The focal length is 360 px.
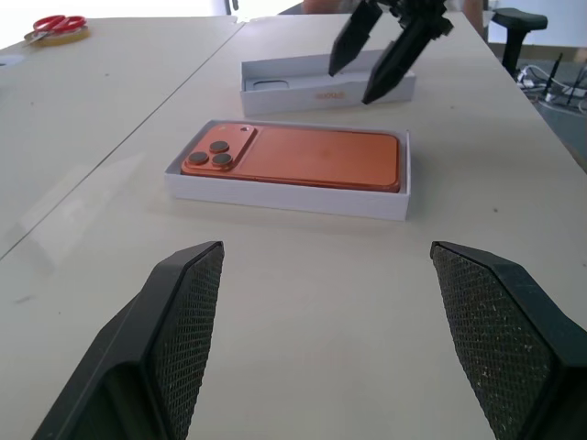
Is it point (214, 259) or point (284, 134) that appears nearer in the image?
point (214, 259)

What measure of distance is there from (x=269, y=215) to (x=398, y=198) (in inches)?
3.47

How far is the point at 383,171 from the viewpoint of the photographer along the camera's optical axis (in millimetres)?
246

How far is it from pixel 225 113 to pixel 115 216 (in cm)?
17.4

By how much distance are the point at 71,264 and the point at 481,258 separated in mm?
241

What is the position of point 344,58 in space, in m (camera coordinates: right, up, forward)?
(0.048, 0.155, 0.341)

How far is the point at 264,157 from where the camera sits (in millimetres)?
269

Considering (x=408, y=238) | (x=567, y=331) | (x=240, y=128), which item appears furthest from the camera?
(x=240, y=128)

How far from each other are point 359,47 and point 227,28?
0.42 m

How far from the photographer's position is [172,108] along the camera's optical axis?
1.317 feet

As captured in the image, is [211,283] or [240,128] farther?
[240,128]

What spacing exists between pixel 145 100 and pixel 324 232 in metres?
0.31

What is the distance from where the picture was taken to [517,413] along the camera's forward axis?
6.5 cm

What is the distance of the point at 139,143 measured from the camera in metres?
0.35

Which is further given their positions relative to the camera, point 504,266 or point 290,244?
point 290,244

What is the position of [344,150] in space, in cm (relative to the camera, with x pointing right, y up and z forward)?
(3.8, 5.3, 27.0)

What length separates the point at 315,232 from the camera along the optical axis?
0.24 m

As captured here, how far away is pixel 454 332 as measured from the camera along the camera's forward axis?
3.62 inches

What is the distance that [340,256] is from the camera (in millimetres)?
222

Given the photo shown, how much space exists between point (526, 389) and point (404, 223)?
184 millimetres

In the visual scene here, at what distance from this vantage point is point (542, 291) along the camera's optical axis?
6.8cm

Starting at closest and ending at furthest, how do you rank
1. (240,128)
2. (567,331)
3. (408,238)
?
(567,331) < (408,238) < (240,128)

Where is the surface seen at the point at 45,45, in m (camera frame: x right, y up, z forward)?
(-0.447, 0.318, 0.642)
